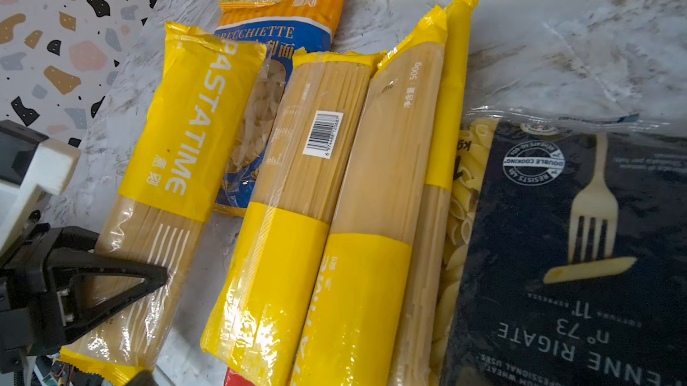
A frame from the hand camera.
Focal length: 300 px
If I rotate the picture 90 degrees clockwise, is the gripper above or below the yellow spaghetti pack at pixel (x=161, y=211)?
below
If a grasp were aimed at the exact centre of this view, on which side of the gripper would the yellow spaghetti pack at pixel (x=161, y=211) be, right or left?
left
